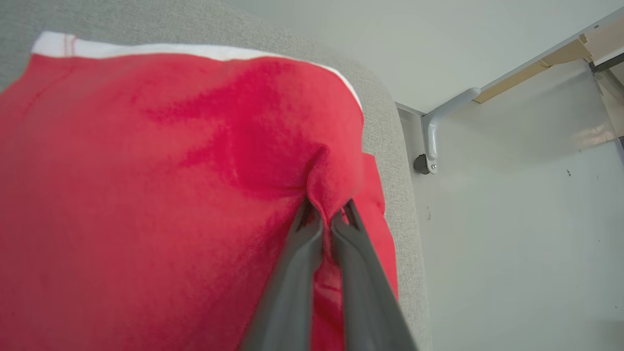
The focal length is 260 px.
Pick the nearer of point (99, 22) and point (441, 39). point (99, 22)
Distance between point (354, 32) and point (426, 28) please
(Unit: inches) Number only. 5.8
Looking at this photo, what's the depth of point (546, 13) (inches)? Number only. 19.4
I'd like the distance from the camera to point (426, 28). (Unit: inches) Number only. 20.5
Relative to the camera, is point (194, 30) nearer than point (354, 32)? Write 1 for yes and 0 for no. 1
